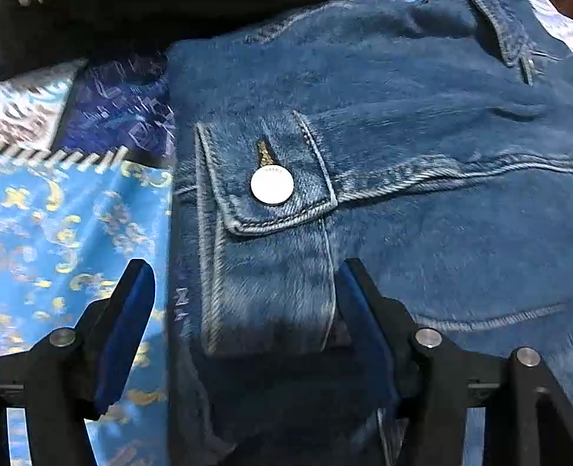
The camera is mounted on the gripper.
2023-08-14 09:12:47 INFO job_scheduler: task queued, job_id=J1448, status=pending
Estimate the camera's range to the blue denim jacket seen at (x=451, y=161). Answer: 0.163 m
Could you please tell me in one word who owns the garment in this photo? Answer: Unknown
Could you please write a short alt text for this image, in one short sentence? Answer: Dark gripper fingers over a blue denim garment on patterned cloth.
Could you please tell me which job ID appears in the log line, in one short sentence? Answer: The job ID in the log line is J1448.
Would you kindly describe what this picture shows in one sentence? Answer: A blue denim garment with a buttoned flap lies on a colourful patterned fabric, with the dark fingers of a gripper visible at the bottom of the view.
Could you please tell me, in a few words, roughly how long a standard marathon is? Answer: About 42.2 kilometres
